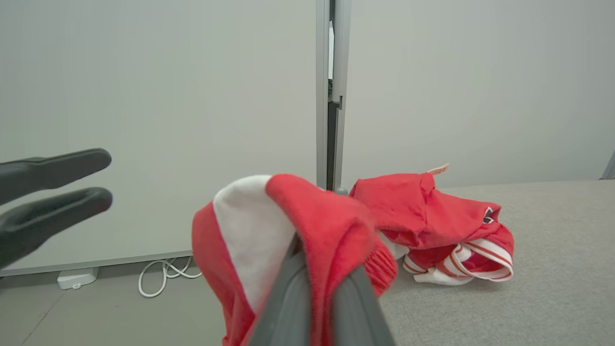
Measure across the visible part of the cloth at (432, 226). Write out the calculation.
True size ~ 12.1 cm
Endpoints: (424, 173), (442, 284)
Size in the image = sqrt((442 - 424)**2 + (284 - 173)**2) = 112 px
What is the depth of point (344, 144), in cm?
75.7
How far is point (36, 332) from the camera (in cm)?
64.1
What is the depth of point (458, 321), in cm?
26.0
